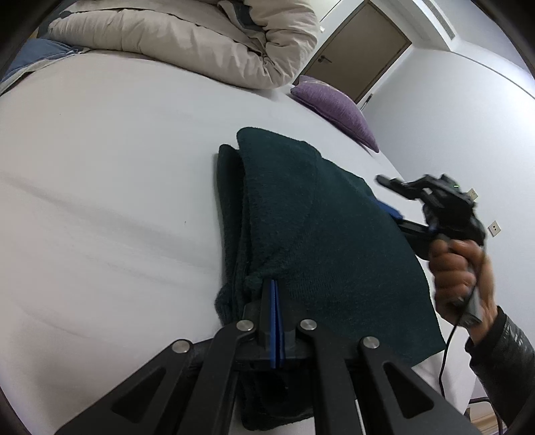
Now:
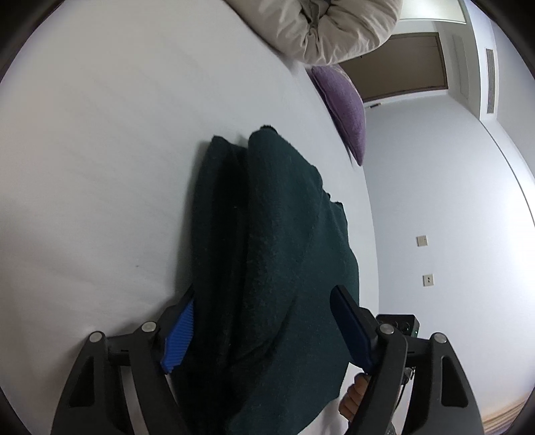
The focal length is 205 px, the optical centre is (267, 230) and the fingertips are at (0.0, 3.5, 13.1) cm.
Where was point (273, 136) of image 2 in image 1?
[250, 129]
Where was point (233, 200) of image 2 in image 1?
[241, 176]
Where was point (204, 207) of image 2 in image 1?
[224, 185]
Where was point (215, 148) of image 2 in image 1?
[221, 151]
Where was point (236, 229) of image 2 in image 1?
[246, 187]
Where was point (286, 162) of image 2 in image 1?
[265, 138]
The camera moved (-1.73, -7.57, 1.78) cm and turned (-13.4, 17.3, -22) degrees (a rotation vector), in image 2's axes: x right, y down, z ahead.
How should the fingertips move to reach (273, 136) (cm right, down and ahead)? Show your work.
Same point in image 1: (250, 129)
Lens distortion: too large to triangulate
Depth ≈ 12.6 cm
Right of the camera ≈ 0.4 cm
Down from the camera ≈ -6.3 cm
Offset = (right, down, depth) - fingertips = (0.4, -6.3, 12.6) - (0.0, 3.5, 13.1) = (0.4, -9.8, -0.5) cm
Would closing now pinch that exact spot? no
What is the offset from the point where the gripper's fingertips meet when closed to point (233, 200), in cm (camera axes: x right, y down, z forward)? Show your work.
Same point in image 1: (241, 176)
Lens distortion: small
Corrected for the turn = (241, 176) rotated by (13.4, -17.3, 22) degrees = (206, 94)
Parallax in y = 94 - 200 = -106 px
Pixels from centre = 94 - 230 = -136 px
Depth = (focal length × move down - pixels from centre × move ahead) / parallax = (205 × (-7.57) - (-136) × 1.78) / (-106) = (-1551.85 - (-242.08)) / (-106) = -1309.77 / (-106) = 12.4 cm
Right of the camera = (x - centre x) × depth / focal length = (233 - 267) × 12.4 / 205 = -2.1 cm
Down from the camera = (y - centre y) × depth / focal length = (200 - 230) × 12.4 / 205 = -1.8 cm
Offset = (right, down, depth) - fingertips = (-2.1, -1.8, 12.4) - (0.0, 3.5, 13.1) = (-2.1, -5.3, -0.7) cm
Would closing now pinch that exact spot? no
